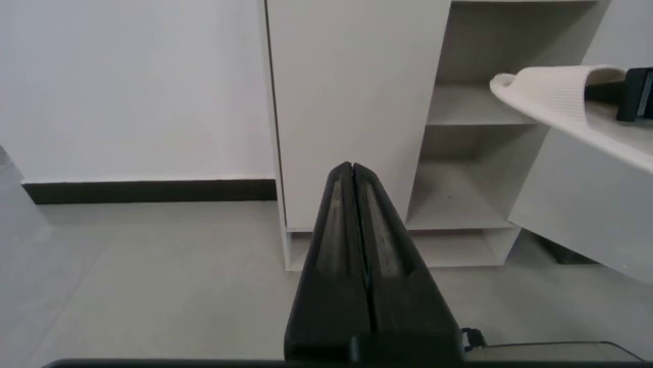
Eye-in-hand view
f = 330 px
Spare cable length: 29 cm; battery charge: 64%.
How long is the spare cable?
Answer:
The spare cable is 29 cm long.
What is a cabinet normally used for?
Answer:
Storing things
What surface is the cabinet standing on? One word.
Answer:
Floor
Seen from the camera, which is farther off, point (x=285, y=104) or point (x=479, y=62)?
Answer:
Point (x=479, y=62).
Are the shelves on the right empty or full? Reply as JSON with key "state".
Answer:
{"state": "empty"}
If I'm looking through this camera, how far away is point (x=198, y=253)?
Answer:
28.0 inches.
i need the depth for the cabinet seen at (x=356, y=112)
Answer:
18.8 inches.
